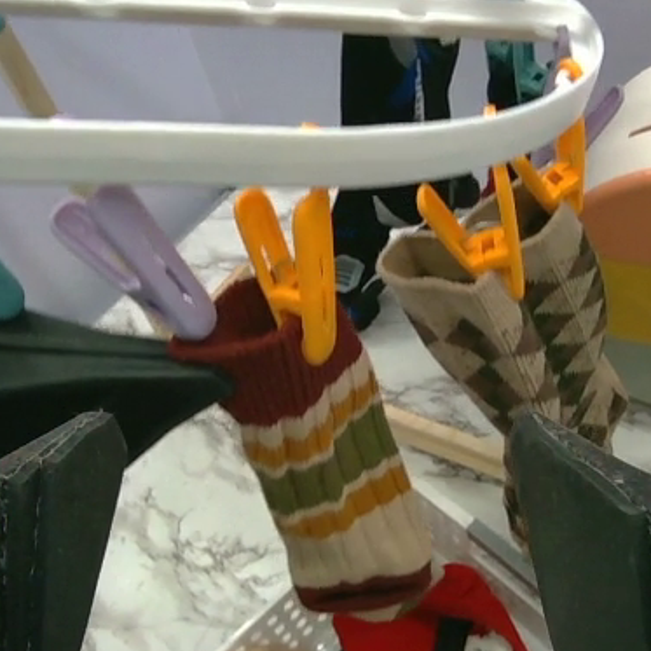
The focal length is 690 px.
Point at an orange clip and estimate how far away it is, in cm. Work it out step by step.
Pixel: (301, 283)
Edge pixels: (257, 278), (334, 273)
Size in the image = sqrt((334 - 257)^2 + (278 - 273)^2) = 77 px
Real size ≈ 2.5 cm
Distance from the camera = focal length * real size / size in the image = 690 * 2.5 / 77 = 22.4 cm
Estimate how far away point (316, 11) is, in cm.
27.1
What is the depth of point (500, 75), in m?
0.382
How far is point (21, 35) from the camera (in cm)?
73.5
